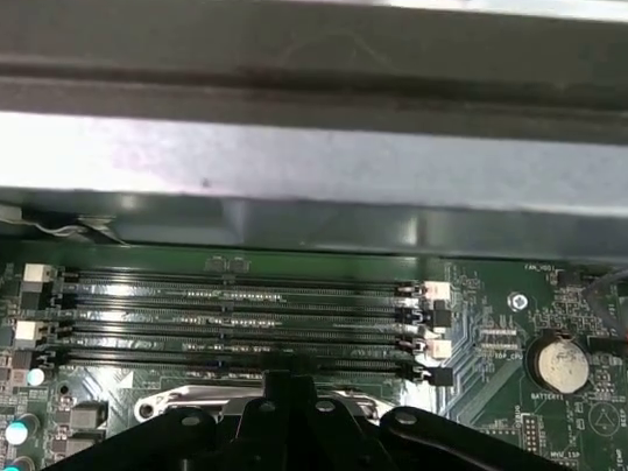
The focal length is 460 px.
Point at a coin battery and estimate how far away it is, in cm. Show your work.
Pixel: (555, 365)
Endpoints: (543, 347), (583, 386)
Span in the image = √((583 − 543)² + (386 − 347)²) = 56 px
True span ≈ 2.1 cm
Depth = focal length × true span ÷ span in the image = 460 × 2.1 ÷ 56 = 17.2 cm
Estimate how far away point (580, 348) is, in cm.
18.1
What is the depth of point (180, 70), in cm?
4.2
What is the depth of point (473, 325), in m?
0.187
